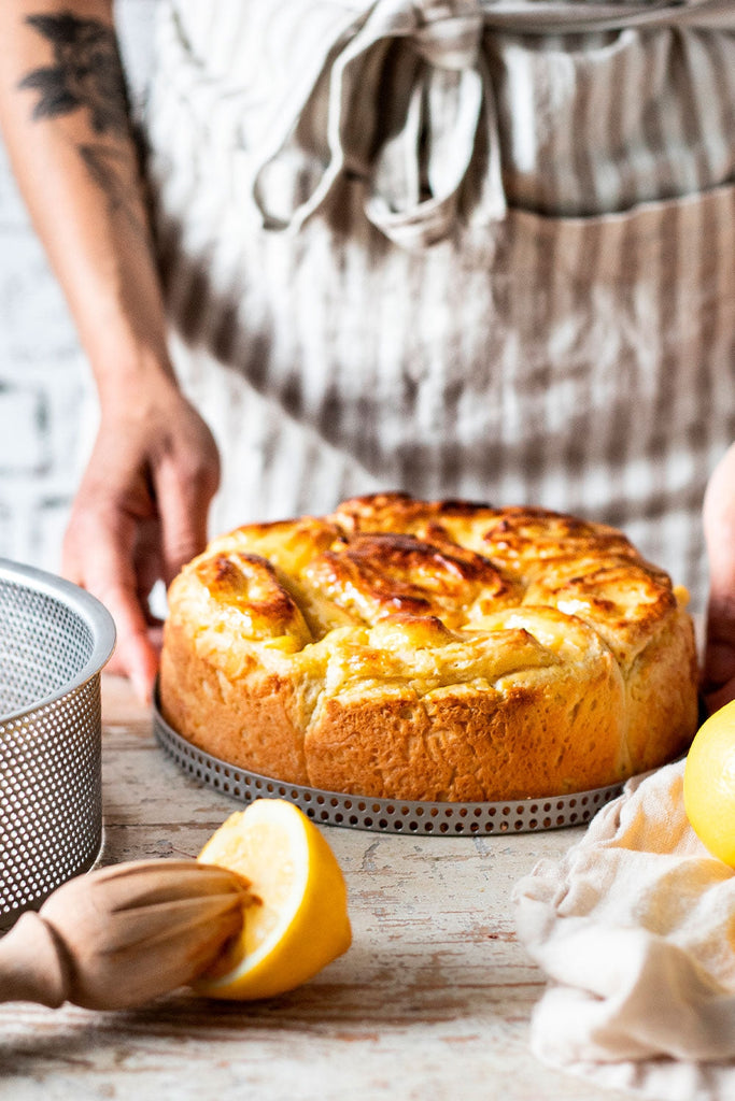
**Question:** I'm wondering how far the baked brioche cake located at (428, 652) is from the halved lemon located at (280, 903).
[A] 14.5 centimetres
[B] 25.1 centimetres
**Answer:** A

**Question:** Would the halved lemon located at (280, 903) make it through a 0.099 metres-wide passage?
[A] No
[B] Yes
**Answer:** B

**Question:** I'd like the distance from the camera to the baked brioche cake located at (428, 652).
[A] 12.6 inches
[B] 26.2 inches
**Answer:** B

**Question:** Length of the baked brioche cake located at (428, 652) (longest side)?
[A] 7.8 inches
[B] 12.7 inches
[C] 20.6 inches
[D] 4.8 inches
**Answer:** A

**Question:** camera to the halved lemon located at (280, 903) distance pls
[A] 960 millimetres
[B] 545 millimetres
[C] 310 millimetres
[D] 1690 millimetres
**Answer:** B

